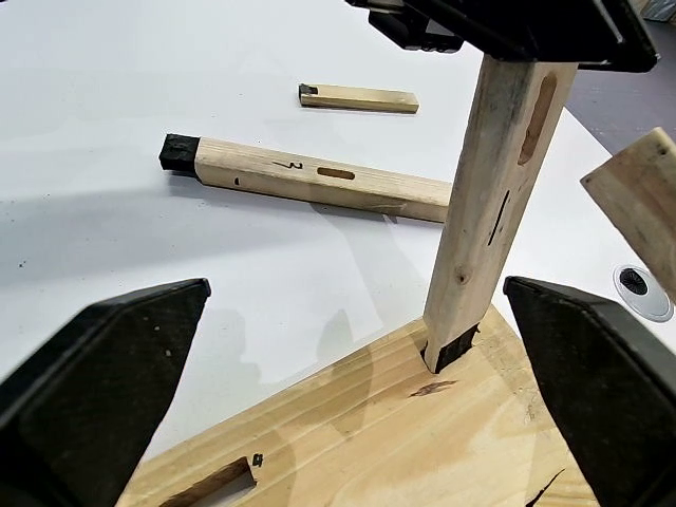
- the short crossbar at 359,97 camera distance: 13.8 in.
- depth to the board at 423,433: 6.7 in.
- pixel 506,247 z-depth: 6.4 in.
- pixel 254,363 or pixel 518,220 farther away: Pixel 254,363.
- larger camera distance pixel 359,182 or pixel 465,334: Pixel 359,182.
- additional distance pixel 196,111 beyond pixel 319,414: 5.4 in.
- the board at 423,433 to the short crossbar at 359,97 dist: 13.0 in.
